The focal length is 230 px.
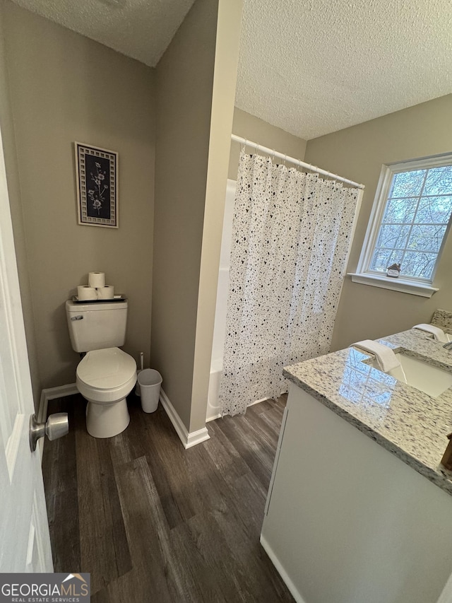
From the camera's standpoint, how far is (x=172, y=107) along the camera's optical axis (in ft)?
4.99

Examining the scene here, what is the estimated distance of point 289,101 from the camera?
1916mm

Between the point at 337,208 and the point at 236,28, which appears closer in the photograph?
the point at 236,28

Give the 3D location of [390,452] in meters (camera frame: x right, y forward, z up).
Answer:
(0.43, 0.61, -0.39)

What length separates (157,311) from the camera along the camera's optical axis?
200 centimetres

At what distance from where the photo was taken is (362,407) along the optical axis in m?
0.71

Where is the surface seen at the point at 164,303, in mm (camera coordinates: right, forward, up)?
(-487, 1836, -17)

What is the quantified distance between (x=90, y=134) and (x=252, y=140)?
1.40 m

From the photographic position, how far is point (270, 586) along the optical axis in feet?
3.16

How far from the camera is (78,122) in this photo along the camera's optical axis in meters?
1.57

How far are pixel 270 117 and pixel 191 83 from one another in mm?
1194

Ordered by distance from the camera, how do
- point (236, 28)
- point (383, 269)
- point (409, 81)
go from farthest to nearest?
point (383, 269) → point (409, 81) → point (236, 28)

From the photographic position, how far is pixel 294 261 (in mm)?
1858

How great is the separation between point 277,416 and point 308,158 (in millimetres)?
2642

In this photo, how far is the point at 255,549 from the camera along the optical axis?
1.07 m

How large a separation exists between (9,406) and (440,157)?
105 inches

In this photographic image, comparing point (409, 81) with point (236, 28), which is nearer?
point (236, 28)

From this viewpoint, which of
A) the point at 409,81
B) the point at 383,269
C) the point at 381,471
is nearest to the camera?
the point at 381,471

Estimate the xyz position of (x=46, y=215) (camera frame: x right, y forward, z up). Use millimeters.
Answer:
(-1223, 1585, 586)

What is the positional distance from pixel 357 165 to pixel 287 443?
7.78 ft

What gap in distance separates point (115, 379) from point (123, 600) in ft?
3.05

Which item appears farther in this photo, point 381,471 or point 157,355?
point 157,355

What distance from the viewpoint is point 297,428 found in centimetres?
87
